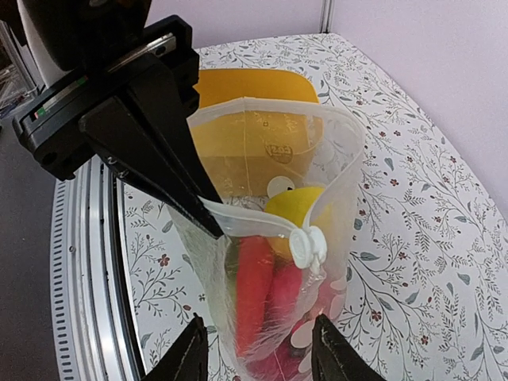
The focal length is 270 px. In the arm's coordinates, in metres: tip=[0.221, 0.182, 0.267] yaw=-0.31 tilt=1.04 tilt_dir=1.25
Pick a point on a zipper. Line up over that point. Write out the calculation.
Zipper: at (254, 223)
Where the gripper would land: (256, 345)
Error right in the picture ≈ -0.001 m
Error up in the picture ≈ 0.040 m
Picture right, in the arm's axes = (cos(yaw), sin(yaw)) = (cos(-0.31), sin(-0.31)) = (0.952, -0.305)
Picture up, in the arm's axes = (-sin(yaw), cos(yaw)) = (0.305, 0.952)
Move = error right × picture right + error up × picture up = -0.001 × (0.952, -0.305) + 0.040 × (0.305, 0.952) = (0.011, 0.038) m
Goal = tip + move = (0.221, 0.182) + (0.011, 0.038) = (0.232, 0.220) m
Length of the move = √(0.011² + 0.038²) = 0.040 m
Lined up before the move (within 0.02 m)? 0.040 ≥ 0.02, so no
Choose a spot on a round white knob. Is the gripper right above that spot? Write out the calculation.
Round white knob: at (309, 247)
Where the gripper would land: (256, 345)
Error right in the picture ≈ 0.018 m
Error up in the picture ≈ 0.026 m
Picture right, in the arm's axes = (cos(yaw), sin(yaw)) = (cos(-0.31), sin(-0.31)) = (0.952, -0.305)
Picture up, in the arm's axes = (-sin(yaw), cos(yaw)) = (0.305, 0.952)
Move = error right × picture right + error up × picture up = 0.018 × (0.952, -0.305) + 0.026 × (0.305, 0.952) = (0.025, 0.019) m
Goal = tip + move = (0.221, 0.182) + (0.025, 0.019) = (0.246, 0.201) m
Length of the move = √(0.025² + 0.019²) = 0.031 m
Lined up (within 0.02 m)? 0.031 ≥ 0.02, so no
